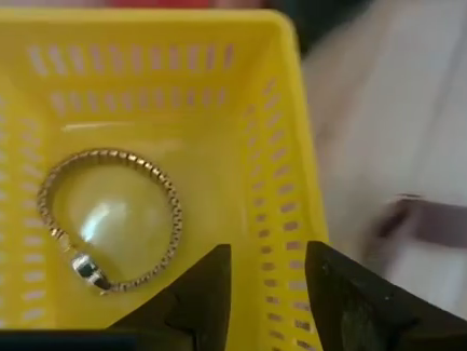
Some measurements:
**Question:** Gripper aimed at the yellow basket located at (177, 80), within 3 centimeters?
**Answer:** No.

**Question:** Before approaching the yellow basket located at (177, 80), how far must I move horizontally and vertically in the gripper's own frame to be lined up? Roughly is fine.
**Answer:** Left: 4 centimeters, then up: 5 centimeters.

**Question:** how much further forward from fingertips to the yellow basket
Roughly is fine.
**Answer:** 6 centimeters.

